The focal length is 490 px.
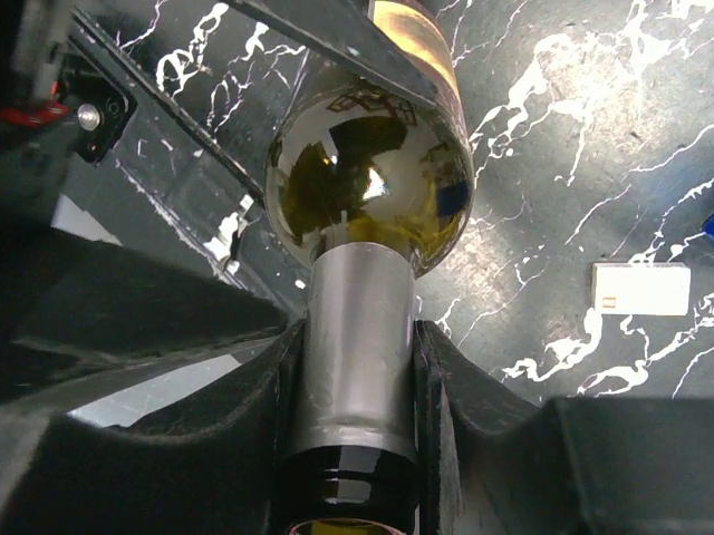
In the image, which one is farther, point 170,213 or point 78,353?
point 170,213

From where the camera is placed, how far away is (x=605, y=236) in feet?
1.006

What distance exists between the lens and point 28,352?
116 millimetres

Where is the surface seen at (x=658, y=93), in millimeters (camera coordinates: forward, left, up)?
(277, -181, 105)

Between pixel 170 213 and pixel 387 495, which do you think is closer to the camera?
pixel 387 495

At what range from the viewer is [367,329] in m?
0.112

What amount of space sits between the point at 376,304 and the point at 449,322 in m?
0.247

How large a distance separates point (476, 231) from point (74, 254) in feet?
0.817

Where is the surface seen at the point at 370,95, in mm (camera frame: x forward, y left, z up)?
(143, -4, 51)

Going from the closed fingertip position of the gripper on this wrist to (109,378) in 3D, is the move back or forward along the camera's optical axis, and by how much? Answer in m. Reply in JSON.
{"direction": "back", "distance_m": 0.022}

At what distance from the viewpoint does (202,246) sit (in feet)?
1.328

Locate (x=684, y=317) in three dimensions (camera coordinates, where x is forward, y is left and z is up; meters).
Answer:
(0.303, -0.216, -0.033)

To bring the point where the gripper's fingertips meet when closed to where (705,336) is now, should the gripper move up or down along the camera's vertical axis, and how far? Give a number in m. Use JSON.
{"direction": "down", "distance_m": 0.026}

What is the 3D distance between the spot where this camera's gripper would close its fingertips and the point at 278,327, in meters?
0.033

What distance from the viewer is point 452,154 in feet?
0.484

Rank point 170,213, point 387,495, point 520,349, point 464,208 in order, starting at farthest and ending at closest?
point 170,213 → point 520,349 → point 464,208 → point 387,495

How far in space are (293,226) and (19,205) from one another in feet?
0.233

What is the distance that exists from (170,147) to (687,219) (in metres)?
0.375

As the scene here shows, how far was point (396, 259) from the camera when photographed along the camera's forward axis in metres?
0.130

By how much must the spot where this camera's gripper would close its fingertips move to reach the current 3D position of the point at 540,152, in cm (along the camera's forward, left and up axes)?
(15.7, -11.7, 9.4)

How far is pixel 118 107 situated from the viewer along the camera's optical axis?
392 mm

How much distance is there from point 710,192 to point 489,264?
0.142 meters

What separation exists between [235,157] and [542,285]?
24.4cm

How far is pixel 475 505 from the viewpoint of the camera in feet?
0.194

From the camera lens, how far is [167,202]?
40.5 centimetres

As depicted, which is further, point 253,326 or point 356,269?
point 253,326

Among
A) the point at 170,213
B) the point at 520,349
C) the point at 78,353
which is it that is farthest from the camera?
the point at 170,213
